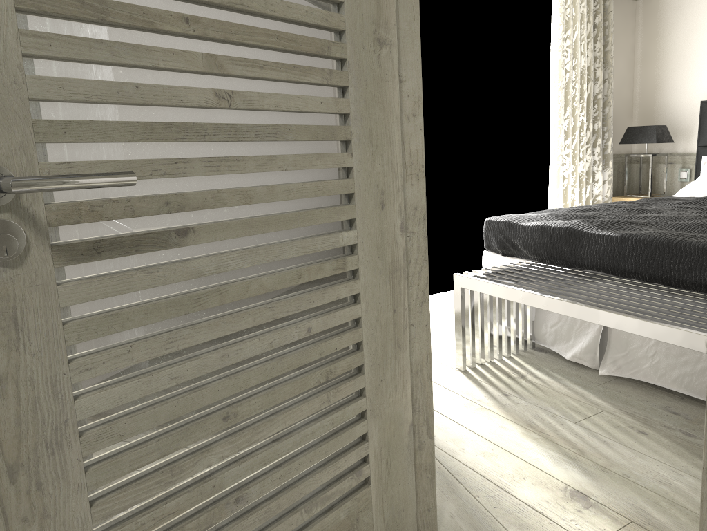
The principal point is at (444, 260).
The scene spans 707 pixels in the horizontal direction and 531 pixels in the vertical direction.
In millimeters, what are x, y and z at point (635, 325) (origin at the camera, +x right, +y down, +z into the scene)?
(778, 264, 2452)

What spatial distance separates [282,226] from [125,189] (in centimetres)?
35

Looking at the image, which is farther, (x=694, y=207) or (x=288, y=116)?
(x=694, y=207)

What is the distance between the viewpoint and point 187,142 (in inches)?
45.9

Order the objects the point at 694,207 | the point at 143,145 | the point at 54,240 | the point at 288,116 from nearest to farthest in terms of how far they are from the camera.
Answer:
the point at 54,240, the point at 143,145, the point at 288,116, the point at 694,207

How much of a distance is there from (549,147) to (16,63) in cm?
533

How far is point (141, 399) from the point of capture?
1.13 m

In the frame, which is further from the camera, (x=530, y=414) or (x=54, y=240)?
(x=530, y=414)

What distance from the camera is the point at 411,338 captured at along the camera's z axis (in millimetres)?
1827

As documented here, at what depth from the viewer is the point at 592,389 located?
3147 mm

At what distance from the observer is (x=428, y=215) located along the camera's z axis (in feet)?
16.9

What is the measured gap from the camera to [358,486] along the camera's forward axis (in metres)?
1.68

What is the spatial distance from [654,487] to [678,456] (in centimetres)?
27

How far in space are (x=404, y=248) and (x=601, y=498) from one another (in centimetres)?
120

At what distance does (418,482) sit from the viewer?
6.29 feet

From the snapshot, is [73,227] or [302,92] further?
[302,92]

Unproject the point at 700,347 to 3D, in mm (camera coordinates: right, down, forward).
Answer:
(947, 319, 2229)

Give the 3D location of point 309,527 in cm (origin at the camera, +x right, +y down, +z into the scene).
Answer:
(-34, 67, 151)

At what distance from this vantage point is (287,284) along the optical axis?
4.53 feet

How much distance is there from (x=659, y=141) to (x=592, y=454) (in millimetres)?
4037

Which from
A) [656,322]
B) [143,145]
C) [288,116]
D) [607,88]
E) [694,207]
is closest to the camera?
[143,145]

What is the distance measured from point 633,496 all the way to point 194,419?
5.32ft

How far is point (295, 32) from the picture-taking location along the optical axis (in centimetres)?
137
